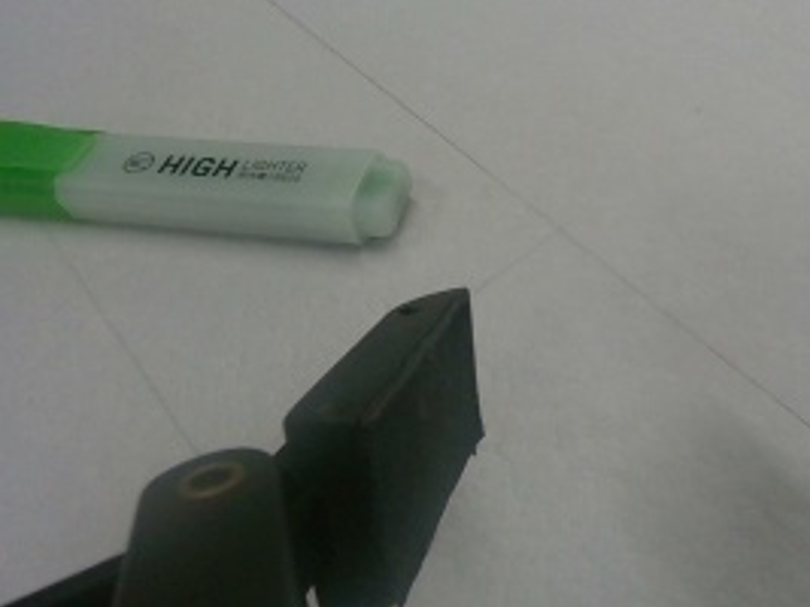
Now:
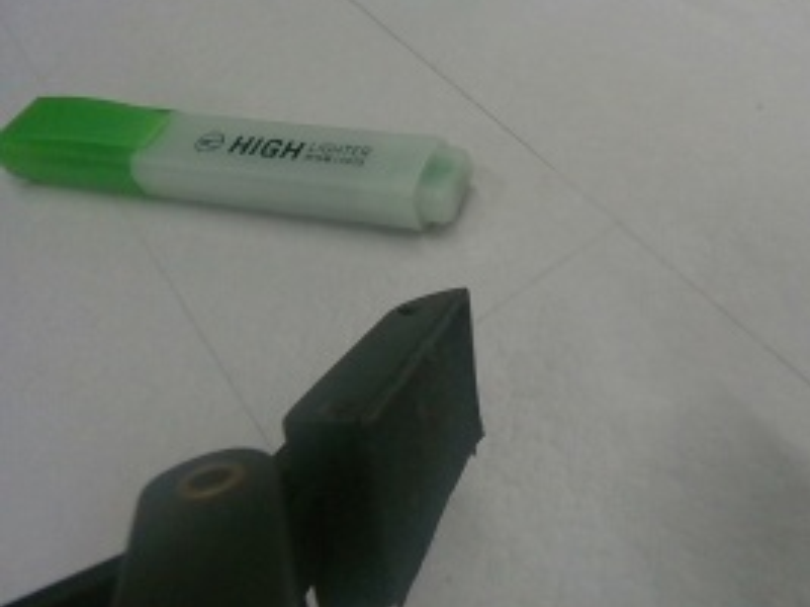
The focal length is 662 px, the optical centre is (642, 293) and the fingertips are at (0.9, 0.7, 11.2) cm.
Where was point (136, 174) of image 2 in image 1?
[61, 198]
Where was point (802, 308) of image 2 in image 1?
[744, 307]
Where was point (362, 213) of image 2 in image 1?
[299, 230]
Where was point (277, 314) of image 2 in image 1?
[214, 335]
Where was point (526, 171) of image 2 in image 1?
[467, 181]
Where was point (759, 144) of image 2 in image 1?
[699, 146]
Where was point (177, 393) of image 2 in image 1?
[110, 419]
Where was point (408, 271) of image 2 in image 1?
[348, 287]
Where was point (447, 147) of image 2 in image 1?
[385, 160]
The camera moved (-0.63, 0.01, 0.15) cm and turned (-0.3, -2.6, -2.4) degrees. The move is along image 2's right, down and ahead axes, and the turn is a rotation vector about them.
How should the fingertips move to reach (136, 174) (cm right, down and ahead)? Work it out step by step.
In image 1: (61, 198)
Lens distortion: small
Corrected for the turn = (61, 198) rotated by (0.3, 2.6, 2.4) degrees = (116, 175)
Disparity in x = 116 - 136 = -20 px
Pixels from centre = 116 - 642 = -526 px
Depth = (focal length · move right - pixels from centre · move ahead) / disparity = (662 · (-0.63) - (-526) · 0.15) / (-20) = (-417.06 - (-78.9)) / (-20) = -338.16 / (-20) = 16.9 cm
Right of the camera = (x - centre x) · depth / focal length = (136 - 642) · 16.9 / 662 = -12.9 cm
Down from the camera = (y - centre y) · depth / focal length = (174 - 293) · 16.9 / 662 = -3.0 cm
Offset = (right, down, depth) - fingertips = (-12.9, -3.0, 16.9) - (0.9, 0.7, 11.2) = (-13.8, -3.7, 5.7) cm
Would the fingertips close on that exact spot? no
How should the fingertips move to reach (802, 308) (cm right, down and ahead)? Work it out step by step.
In image 1: (744, 307)
Lens distortion: small
Corrected for the turn = (744, 307) rotated by (0.3, 2.6, 2.4) degrees = (774, 309)
Disparity in x = 774 - 802 = -28 px
Pixels from centre = 774 - 642 = 132 px
Depth = (focal length · move right - pixels from centre · move ahead) / disparity = (662 · (-0.63) - 132 · 0.15) / (-28) = (-417.06 - 19.8) / (-28) = -436.86 / (-28) = 15.6 cm
Right of the camera = (x - centre x) · depth / focal length = (802 - 642) · 15.6 / 662 = 3.8 cm
Down from the camera = (y - centre y) · depth / focal length = (308 - 293) · 15.6 / 662 = 0.4 cm
Offset = (right, down, depth) - fingertips = (3.8, 0.4, 15.6) - (0.9, 0.7, 11.2) = (2.9, -0.3, 4.4) cm
Would the fingertips close on that exact spot? no
